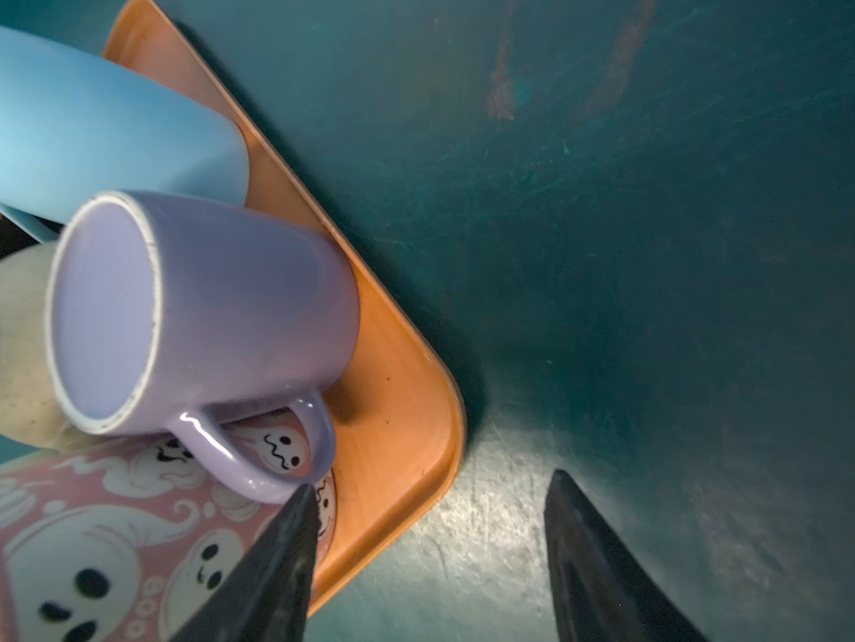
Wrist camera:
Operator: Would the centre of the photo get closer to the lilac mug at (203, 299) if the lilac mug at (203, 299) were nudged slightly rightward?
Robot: yes
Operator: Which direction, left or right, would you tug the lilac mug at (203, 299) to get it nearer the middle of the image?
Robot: right
